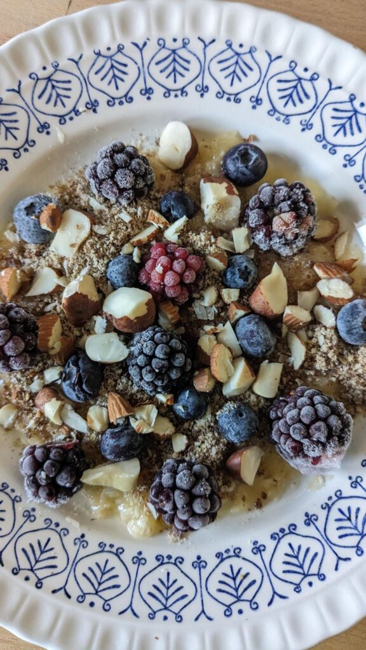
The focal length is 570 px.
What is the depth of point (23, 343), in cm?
15.2
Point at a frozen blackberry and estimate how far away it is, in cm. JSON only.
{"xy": [311, 430], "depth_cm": 14.6}
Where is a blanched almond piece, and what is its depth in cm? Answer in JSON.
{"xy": [114, 475], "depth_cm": 15.8}
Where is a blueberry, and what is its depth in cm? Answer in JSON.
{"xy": [32, 218], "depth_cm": 16.2}
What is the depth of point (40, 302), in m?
0.16
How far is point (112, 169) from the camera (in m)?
0.15
